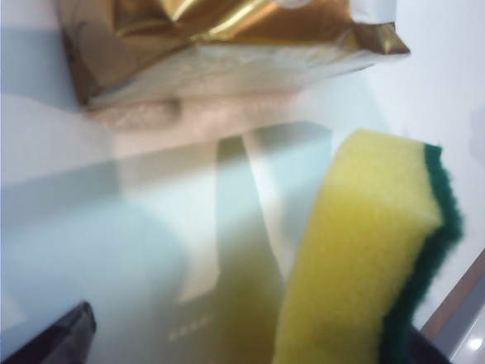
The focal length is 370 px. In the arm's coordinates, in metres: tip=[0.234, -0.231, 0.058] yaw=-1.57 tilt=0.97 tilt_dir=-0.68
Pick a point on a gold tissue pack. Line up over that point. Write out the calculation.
Gold tissue pack: at (157, 33)
Spot straight below the gripper: (167, 298)
Error right in the image ≈ -0.034 m
Error up in the image ≈ 0.057 m
Image right, in the arm's axes = (cos(yaw), sin(yaw)) = (cos(-1.57), sin(-1.57)) = (0.001, -1.000)
Image up, in the arm's axes = (-sin(yaw), cos(yaw)) = (1.000, 0.001)
Move = error right × image right + error up × image up = -0.034 × (0.001, -1.000) + 0.057 × (1.000, 0.001) = (0.057, 0.034) m
Target = tip + move = (0.234, -0.231) + (0.057, 0.034) = (0.291, -0.197) m
Distance to move = √(0.057² + 0.034²) = 0.066 m
Lined up already (within 0.02 m)? 0.066 ≥ 0.02, so no
